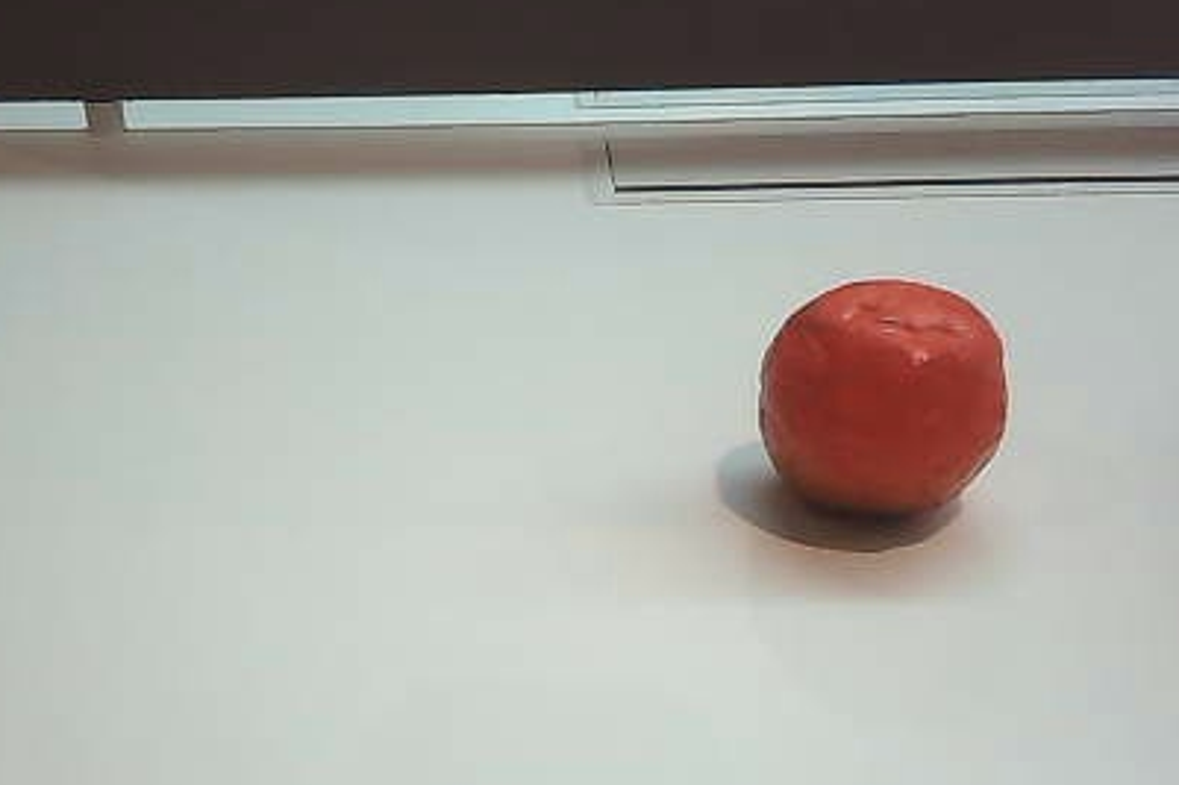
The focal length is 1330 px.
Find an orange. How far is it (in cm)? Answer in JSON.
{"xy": [883, 398], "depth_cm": 38.8}
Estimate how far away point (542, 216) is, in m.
0.688
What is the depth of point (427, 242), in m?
0.663
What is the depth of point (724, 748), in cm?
33.8
